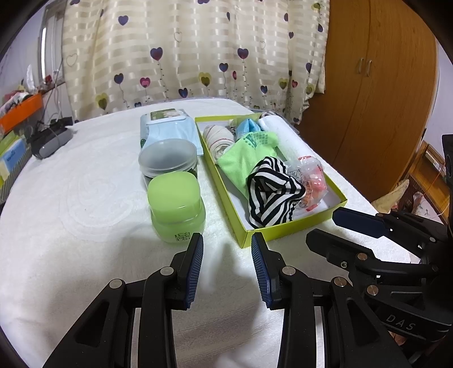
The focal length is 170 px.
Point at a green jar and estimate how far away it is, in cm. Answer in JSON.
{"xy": [177, 207], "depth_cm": 13.5}
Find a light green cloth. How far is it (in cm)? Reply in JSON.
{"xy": [246, 158], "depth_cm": 19.7}
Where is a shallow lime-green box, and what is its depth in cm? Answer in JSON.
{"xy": [283, 231], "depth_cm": 17.3}
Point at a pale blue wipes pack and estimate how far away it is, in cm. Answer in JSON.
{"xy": [166, 124], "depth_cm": 23.0}
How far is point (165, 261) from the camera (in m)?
0.16
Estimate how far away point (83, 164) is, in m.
0.26
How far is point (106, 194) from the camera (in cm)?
21.0
